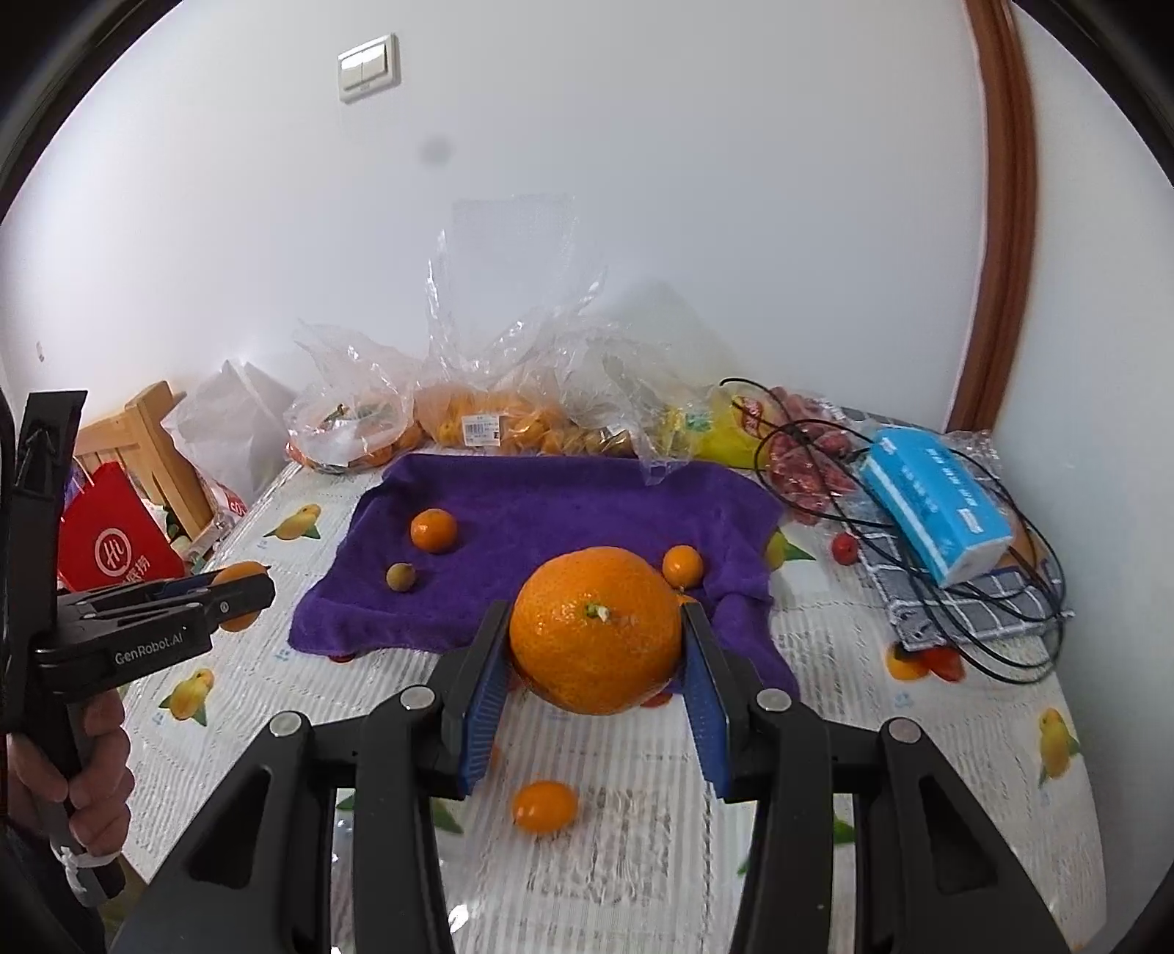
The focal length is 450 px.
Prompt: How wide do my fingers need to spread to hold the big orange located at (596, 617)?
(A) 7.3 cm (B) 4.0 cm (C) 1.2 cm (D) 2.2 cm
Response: (B) 4.0 cm

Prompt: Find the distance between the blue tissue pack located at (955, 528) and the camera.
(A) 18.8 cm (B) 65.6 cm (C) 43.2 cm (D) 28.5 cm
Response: (D) 28.5 cm

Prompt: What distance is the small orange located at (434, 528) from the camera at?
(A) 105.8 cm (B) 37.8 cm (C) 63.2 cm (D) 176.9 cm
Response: (B) 37.8 cm

